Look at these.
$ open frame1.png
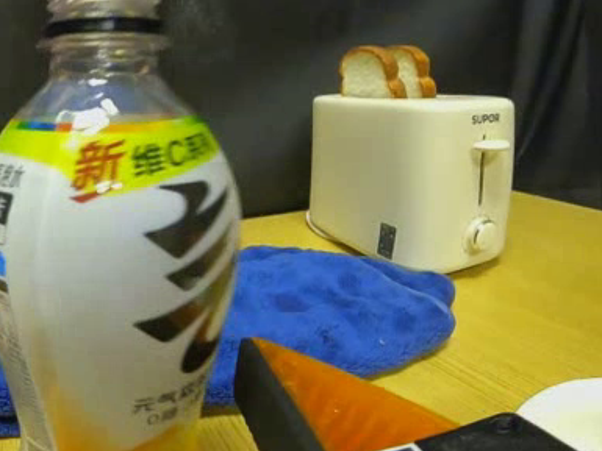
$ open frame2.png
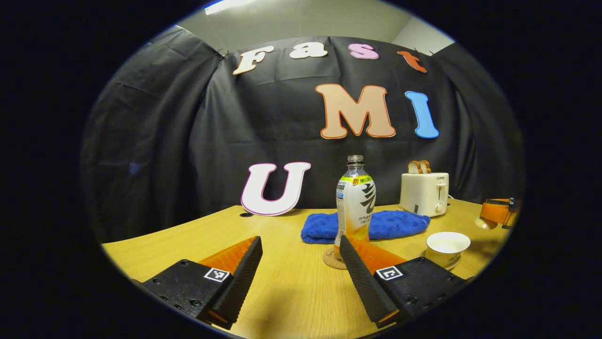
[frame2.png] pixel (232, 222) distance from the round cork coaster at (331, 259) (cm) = 37.0
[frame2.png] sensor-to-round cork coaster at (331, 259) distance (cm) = 21.8
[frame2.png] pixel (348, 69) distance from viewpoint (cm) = 55.4
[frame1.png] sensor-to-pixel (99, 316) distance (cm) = 8.8
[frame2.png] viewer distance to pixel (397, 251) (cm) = 20.0
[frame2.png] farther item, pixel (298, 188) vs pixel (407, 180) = pixel (298, 188)
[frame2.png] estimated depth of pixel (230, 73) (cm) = 67.9
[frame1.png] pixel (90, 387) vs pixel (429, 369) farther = pixel (429, 369)
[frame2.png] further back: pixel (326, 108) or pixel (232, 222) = pixel (326, 108)
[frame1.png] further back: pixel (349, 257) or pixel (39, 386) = pixel (349, 257)
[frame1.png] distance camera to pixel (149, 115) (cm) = 9.3
